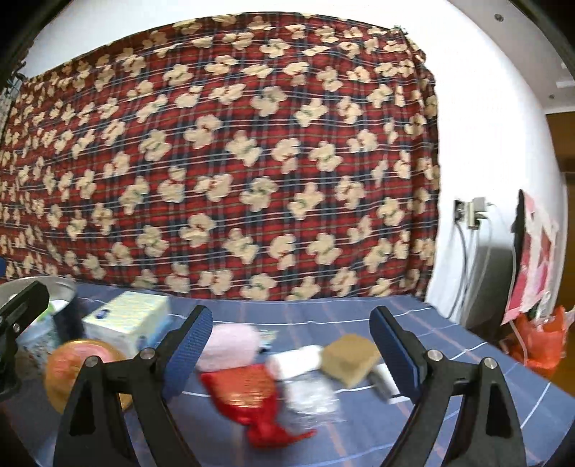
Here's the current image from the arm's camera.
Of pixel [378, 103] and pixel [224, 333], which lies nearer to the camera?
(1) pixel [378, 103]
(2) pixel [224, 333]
2

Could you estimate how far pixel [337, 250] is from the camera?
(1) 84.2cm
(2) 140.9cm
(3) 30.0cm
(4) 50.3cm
4

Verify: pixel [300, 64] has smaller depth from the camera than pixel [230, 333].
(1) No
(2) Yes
1

